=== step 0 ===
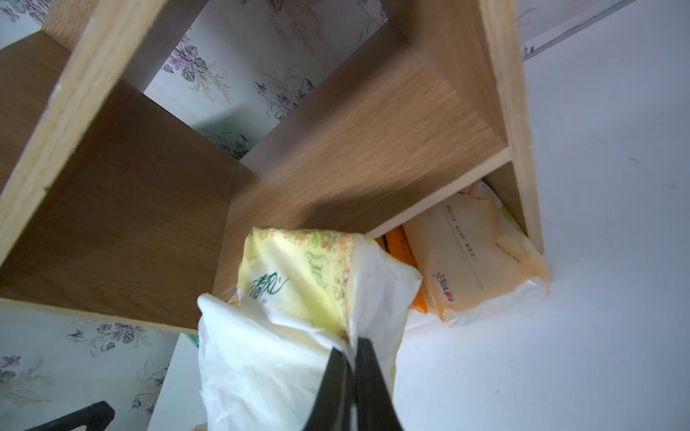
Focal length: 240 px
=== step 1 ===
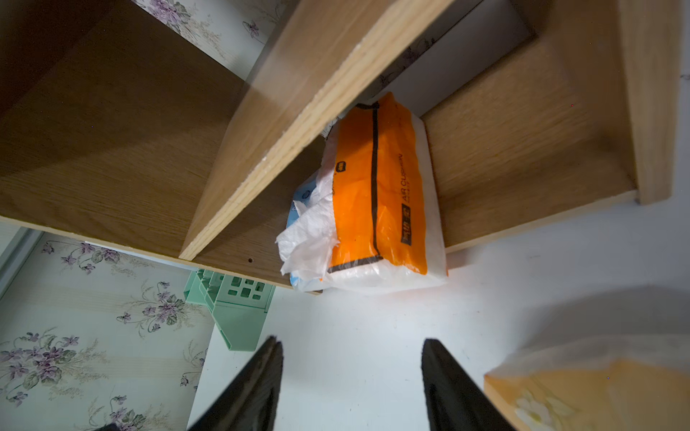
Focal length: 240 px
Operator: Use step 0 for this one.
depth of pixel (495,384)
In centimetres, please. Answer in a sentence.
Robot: It's 22.6 cm away.
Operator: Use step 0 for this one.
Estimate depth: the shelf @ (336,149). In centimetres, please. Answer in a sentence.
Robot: The shelf @ (336,149) sits about 24.0 cm away.
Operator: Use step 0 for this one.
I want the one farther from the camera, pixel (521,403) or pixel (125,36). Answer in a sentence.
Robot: Pixel (521,403) is deeper.
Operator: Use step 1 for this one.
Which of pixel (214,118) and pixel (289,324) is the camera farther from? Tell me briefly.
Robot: Probably pixel (289,324).
